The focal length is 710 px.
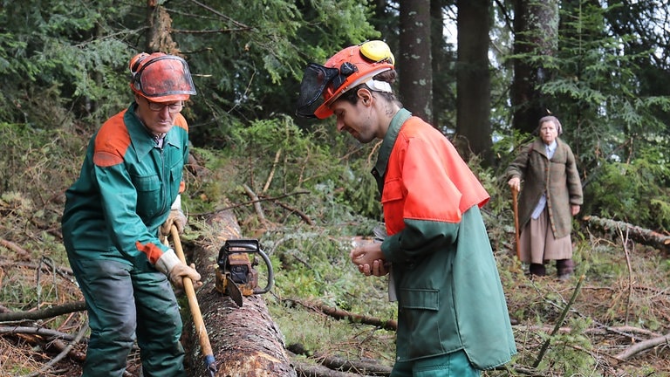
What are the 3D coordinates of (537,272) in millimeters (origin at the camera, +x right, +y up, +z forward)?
(2497, -1036, 8727)

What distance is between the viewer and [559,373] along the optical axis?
4.79 m

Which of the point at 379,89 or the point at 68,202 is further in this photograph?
the point at 68,202

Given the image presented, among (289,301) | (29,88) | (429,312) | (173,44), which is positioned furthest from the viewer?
(29,88)

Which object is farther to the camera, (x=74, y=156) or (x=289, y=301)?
(x=74, y=156)

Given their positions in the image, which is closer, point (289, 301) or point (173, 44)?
point (289, 301)

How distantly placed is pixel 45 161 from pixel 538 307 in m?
5.87

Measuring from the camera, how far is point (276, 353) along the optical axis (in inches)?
162

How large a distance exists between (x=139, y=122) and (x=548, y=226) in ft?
20.0

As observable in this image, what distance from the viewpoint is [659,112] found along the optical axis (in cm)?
1195

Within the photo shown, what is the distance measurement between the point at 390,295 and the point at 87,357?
1.91m

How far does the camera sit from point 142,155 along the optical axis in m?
3.87

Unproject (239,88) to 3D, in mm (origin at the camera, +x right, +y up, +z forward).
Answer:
(-1649, 1724, 12234)

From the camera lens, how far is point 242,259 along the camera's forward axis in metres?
4.37

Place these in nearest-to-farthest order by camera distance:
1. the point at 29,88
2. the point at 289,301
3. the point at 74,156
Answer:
1. the point at 289,301
2. the point at 74,156
3. the point at 29,88

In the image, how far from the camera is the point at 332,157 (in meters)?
10.1

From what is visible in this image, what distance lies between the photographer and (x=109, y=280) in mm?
3967

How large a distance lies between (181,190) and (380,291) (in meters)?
3.30

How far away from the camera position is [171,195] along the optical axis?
13.7 ft

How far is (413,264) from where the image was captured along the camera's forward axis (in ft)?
10.0

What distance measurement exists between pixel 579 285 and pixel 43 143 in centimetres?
732

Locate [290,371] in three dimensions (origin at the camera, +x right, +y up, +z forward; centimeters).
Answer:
(-25, -103, 400)

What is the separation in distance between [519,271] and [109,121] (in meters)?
5.60
